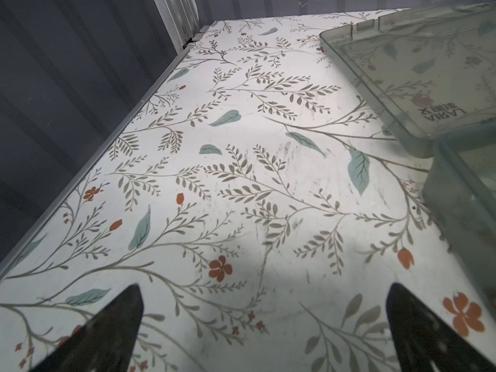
Q1. need to line up on the lid seen at (462, 64), how much each way
A1. The offset is 18 centimeters to the right and 6 centimeters up.

Q2. What's the forward offset of the lid seen at (462, 64) from the fingertips along the tool axis?
A2. The lid seen at (462, 64) is 18 centimeters ahead.

